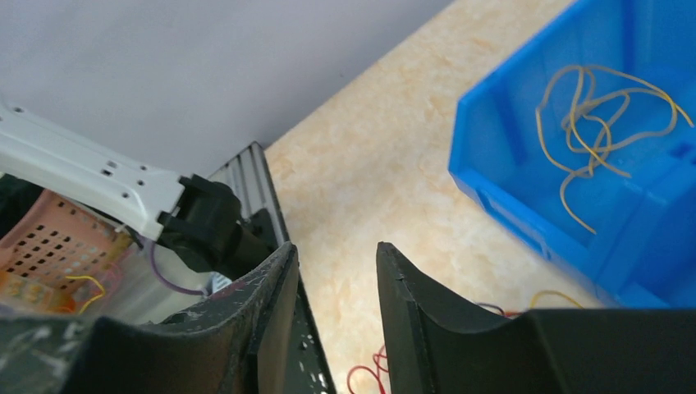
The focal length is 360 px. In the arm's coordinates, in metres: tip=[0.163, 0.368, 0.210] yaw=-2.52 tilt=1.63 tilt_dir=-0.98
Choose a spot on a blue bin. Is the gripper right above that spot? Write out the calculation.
Blue bin: at (631, 263)
Going straight down, the gripper lands at: (467, 379)
Offset right in the image ≈ 0.119 m
Offset up in the image ≈ 0.020 m
Image right, in the arm's axes = (cos(yaw), sin(yaw)) = (cos(-2.52), sin(-2.52)) = (-0.813, -0.582)
Image up, in the arm's axes = (-sin(yaw), cos(yaw)) = (0.582, -0.813)
Move = offset right × image right + offset up × image up = 0.119 × (-0.813, -0.582) + 0.020 × (0.582, -0.813) = (-0.085, -0.086) m
New position = tip + move = (0.163, 0.368) + (-0.085, -0.086) = (0.078, 0.282) m
Distance to move = √((-0.085)² + (-0.086)²) = 0.121 m
Lined up (within 0.02 m)? 0.121 ≥ 0.02, so no
